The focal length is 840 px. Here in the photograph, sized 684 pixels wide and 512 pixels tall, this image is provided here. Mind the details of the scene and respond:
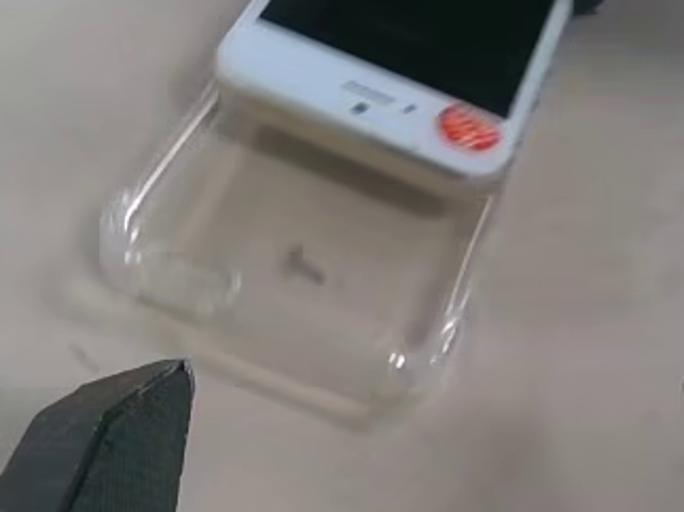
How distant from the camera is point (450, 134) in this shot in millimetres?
144

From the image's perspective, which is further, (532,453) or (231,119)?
(231,119)

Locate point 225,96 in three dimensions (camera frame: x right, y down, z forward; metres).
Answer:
(-0.020, -0.027, 0.148)

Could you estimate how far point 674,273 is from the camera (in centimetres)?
15.7

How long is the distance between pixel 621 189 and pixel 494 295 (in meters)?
0.043

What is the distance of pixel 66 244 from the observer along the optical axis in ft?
0.454

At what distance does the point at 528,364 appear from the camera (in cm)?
13.8

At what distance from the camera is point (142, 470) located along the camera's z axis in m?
0.079

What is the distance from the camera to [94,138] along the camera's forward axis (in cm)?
15.5

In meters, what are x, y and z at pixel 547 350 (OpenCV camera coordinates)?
(0.035, 0.016, 0.141)

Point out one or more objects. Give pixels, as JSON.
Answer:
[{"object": "clear plastic phone case", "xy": [289, 269]}]

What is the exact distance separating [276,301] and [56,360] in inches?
1.40

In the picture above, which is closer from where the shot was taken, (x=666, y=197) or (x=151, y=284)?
(x=151, y=284)

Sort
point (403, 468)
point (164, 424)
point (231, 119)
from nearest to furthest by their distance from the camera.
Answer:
1. point (164, 424)
2. point (403, 468)
3. point (231, 119)

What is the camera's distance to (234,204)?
15.1cm

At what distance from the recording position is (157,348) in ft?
0.422

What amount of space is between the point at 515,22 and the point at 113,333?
96 millimetres

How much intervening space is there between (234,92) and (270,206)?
2.0cm
